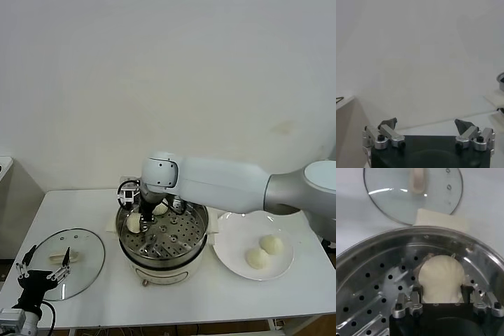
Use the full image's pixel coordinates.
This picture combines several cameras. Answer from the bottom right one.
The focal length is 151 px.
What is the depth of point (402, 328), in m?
0.130
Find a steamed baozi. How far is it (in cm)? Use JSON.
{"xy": [441, 277], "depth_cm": 23.1}
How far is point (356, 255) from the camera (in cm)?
18.8
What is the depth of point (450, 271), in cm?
23.4
